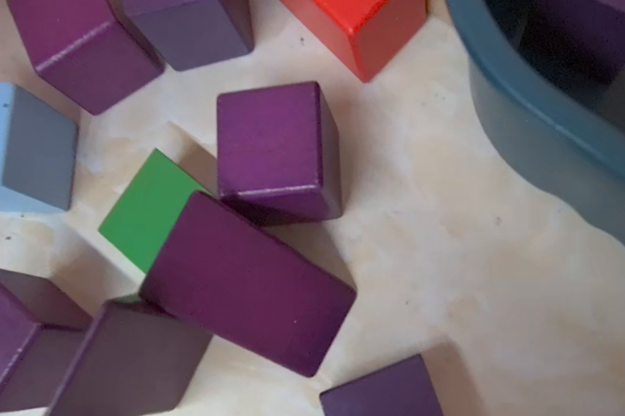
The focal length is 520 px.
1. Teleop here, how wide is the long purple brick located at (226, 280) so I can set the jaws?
roughly 2.9 cm
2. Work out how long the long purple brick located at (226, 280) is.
roughly 5.6 cm
